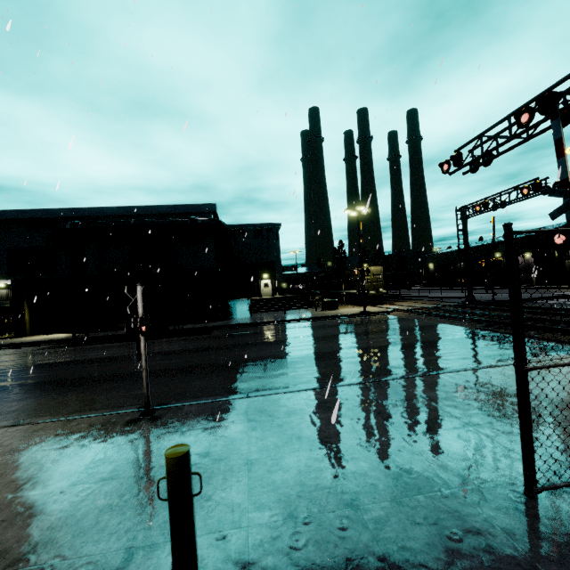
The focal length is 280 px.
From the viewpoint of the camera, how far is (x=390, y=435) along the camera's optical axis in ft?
15.4

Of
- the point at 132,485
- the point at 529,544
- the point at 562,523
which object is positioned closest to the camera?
the point at 529,544

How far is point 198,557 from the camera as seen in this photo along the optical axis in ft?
9.13

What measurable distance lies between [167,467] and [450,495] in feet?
10.5

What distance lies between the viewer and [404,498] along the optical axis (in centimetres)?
334

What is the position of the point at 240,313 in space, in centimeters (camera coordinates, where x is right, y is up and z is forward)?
(-451, -287, 2916)

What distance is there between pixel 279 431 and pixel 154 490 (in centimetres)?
210

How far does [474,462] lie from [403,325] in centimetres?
1433

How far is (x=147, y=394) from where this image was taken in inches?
247

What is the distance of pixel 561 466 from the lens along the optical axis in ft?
11.0

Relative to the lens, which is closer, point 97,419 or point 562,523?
point 562,523

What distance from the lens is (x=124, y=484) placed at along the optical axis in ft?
13.0

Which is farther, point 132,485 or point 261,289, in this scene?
point 261,289

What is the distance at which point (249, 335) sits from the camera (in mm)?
17953

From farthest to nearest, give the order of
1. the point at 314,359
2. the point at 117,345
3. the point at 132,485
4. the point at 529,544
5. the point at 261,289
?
the point at 261,289 → the point at 117,345 → the point at 314,359 → the point at 132,485 → the point at 529,544

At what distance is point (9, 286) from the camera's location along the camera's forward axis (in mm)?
32531

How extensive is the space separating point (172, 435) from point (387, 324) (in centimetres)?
1558

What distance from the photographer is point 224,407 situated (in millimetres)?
6348

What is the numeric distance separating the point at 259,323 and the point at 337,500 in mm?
19252

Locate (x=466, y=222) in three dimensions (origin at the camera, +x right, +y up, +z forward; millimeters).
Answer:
(16753, 5804, 26344)

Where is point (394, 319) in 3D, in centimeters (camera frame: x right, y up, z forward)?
(789, -246, 2044)

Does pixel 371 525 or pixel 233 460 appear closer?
pixel 371 525

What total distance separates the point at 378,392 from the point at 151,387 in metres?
6.79
